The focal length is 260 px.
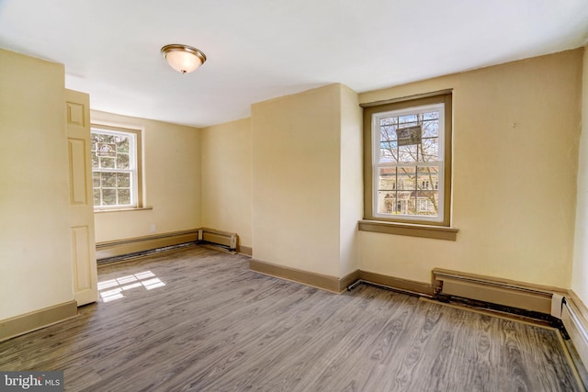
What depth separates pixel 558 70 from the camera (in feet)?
7.57

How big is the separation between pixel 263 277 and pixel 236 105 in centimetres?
256

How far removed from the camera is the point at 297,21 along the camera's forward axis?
1880mm

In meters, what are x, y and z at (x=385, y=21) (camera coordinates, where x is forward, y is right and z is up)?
(1.88, 0.66, 1.27)

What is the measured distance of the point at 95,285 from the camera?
9.31ft

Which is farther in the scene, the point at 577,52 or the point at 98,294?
the point at 98,294

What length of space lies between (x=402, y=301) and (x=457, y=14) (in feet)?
8.68

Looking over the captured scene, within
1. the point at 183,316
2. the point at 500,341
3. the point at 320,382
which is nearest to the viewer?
the point at 320,382

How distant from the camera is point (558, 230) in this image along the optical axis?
2332 millimetres

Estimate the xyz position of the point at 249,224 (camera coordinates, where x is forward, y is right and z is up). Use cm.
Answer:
(474, -81, -52)

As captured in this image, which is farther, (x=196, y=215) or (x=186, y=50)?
(x=196, y=215)

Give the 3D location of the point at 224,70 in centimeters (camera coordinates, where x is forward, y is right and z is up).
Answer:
(268, -72, 130)

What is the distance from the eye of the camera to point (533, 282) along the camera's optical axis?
244 cm

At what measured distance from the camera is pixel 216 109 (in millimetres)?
4133

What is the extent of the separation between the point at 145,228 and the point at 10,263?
8.40ft

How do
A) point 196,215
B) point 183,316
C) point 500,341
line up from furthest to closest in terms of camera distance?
point 196,215 > point 183,316 > point 500,341

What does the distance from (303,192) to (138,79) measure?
230 cm

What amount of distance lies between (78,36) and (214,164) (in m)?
3.33

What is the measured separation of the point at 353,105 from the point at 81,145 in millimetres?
3108

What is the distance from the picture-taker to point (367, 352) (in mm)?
1989

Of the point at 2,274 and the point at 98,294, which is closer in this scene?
the point at 2,274

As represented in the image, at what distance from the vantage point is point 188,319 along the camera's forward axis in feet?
8.14

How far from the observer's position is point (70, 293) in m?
2.53
